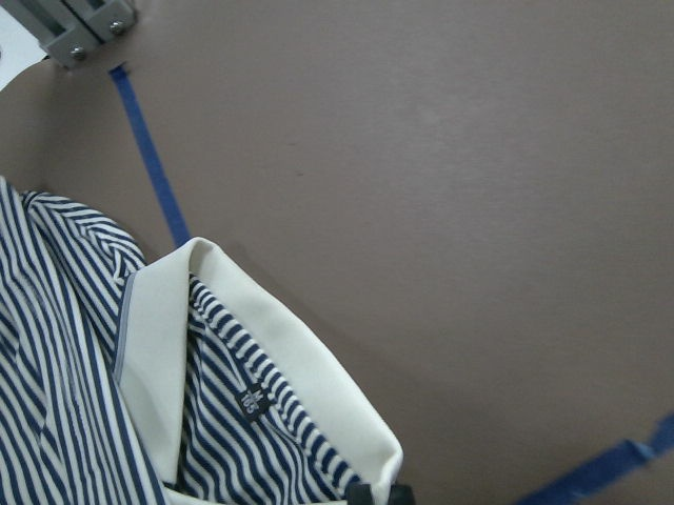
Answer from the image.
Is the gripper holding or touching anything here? It seems to be at the edge of the shirt's collar, but a firm grip isn't clear.
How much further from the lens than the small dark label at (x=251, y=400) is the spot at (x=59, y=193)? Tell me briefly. Looks like 11.0 centimetres.
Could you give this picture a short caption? A striped shirt with a pale collar lies on a brown surface marked with tape.
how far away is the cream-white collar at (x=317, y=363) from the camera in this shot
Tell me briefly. Roughly 19.2 centimetres from the viewpoint.
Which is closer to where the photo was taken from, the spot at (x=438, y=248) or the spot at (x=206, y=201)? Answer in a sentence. The spot at (x=438, y=248) sits closer.
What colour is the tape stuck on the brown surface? The tape is blue.
